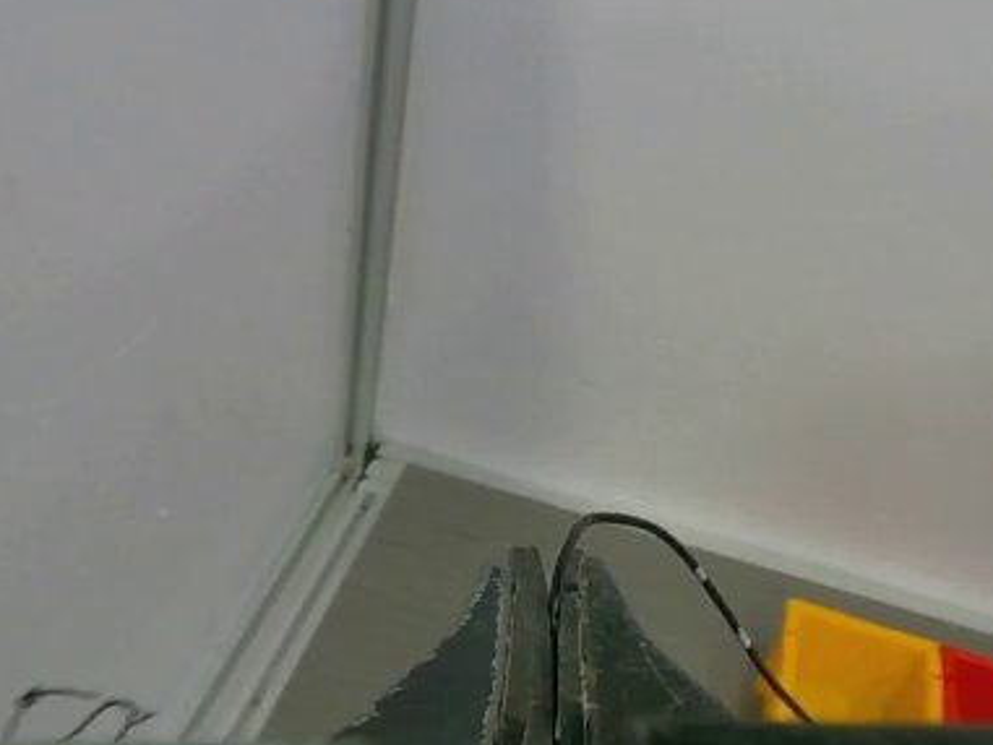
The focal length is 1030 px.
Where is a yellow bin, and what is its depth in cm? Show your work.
Pixel: (848, 668)
Edges: (774, 649), (941, 701)
Apparent size = sqrt((941 - 774)^2 + (701 - 649)^2) = 175 px
Real size ≈ 12.2 cm
Distance = focal length * real size / apparent size = 1030 * 12.2 / 175 = 71.8 cm
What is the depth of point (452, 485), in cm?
90.5
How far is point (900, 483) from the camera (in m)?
0.881
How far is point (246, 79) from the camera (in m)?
0.557
